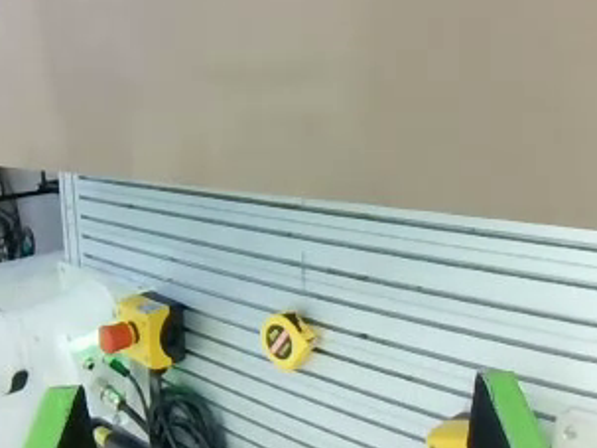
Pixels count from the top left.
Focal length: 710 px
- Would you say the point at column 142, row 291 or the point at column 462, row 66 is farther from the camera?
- The point at column 142, row 291.
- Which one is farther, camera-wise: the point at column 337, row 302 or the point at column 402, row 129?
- The point at column 337, row 302.
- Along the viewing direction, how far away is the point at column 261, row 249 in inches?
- 31.0 inches.
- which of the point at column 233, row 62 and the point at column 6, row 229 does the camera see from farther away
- The point at column 6, row 229.
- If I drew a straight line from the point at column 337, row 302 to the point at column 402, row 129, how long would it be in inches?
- 11.7 inches.
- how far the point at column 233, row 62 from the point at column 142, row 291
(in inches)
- 19.5 inches.
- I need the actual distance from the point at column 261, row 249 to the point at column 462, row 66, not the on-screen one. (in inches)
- 16.1 inches.
